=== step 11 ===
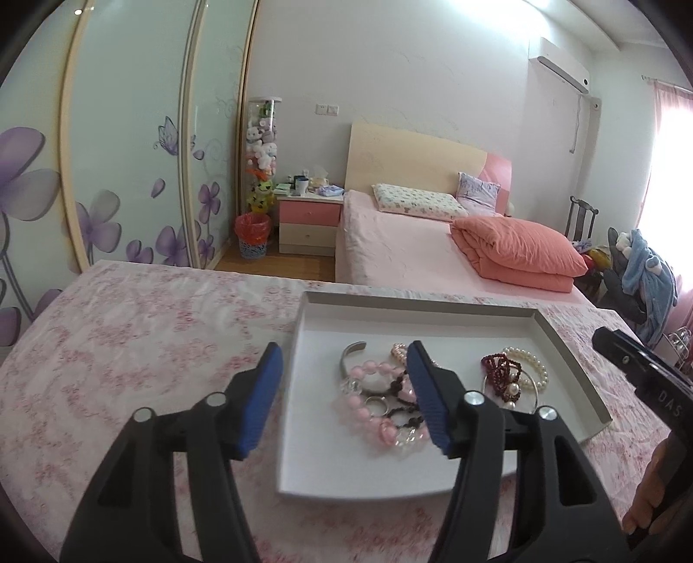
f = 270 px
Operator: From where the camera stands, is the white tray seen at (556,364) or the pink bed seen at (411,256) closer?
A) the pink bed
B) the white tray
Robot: B
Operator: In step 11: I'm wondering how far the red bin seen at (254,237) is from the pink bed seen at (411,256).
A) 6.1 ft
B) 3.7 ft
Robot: B
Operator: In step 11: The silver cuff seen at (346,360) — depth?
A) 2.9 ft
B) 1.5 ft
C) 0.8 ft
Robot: C
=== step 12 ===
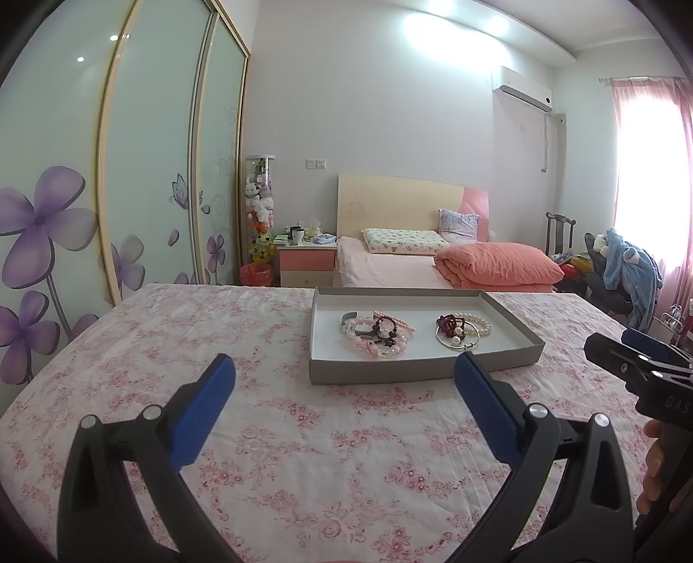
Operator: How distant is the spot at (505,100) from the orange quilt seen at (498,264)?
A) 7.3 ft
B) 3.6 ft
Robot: A
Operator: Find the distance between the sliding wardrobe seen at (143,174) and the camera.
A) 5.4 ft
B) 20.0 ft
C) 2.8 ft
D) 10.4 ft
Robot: C
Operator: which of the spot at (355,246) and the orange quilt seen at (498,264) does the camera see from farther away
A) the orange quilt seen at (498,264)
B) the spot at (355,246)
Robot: B
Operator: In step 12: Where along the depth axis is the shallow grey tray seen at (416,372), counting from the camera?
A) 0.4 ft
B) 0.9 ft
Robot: B
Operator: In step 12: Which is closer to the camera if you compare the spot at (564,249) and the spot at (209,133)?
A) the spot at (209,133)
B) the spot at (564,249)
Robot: A
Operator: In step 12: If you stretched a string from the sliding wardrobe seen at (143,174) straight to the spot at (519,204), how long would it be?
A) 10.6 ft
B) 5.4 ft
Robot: A
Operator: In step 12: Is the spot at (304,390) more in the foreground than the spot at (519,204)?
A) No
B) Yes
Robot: B
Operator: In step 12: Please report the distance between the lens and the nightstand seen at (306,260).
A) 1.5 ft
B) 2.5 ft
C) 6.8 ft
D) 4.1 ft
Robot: C
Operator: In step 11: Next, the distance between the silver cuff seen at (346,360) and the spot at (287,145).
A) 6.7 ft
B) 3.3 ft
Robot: A
